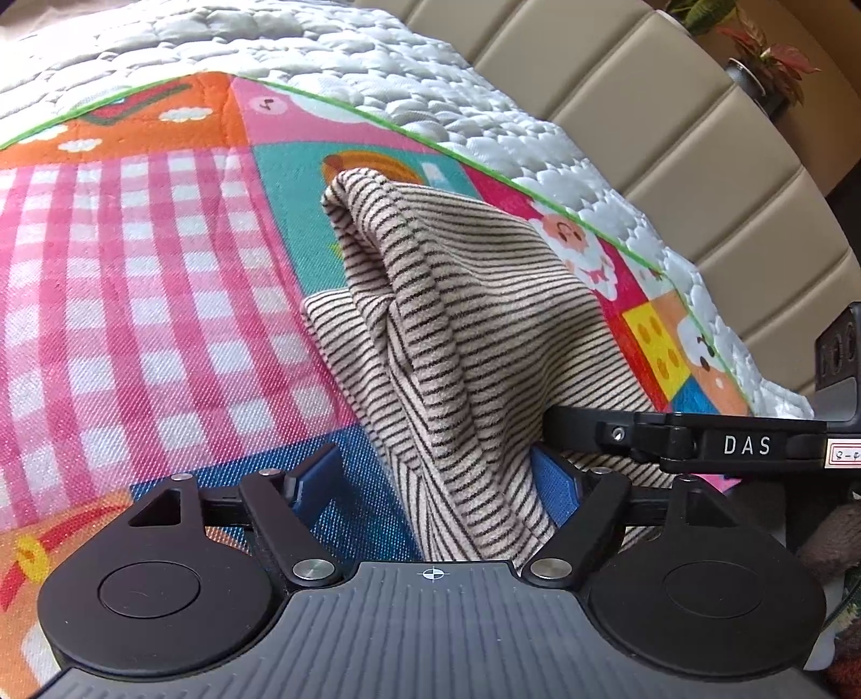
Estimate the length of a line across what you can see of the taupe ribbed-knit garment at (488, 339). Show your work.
Physical span ≈ 12.0 cm
Edges: (354, 408), (588, 289)
Apparent span = sqrt((588 - 354)^2 + (408 - 289)^2) = 263 px
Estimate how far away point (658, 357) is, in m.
0.36
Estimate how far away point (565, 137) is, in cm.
58.6
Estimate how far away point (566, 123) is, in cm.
60.1
